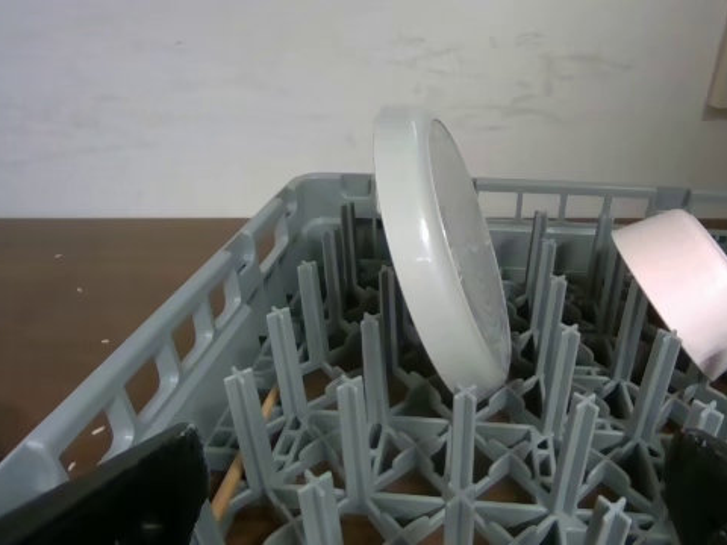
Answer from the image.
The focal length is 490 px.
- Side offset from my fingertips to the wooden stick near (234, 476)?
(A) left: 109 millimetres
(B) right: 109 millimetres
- A
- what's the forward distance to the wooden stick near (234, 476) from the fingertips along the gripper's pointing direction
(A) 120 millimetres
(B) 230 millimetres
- A
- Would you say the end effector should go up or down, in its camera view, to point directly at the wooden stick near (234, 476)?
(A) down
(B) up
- A
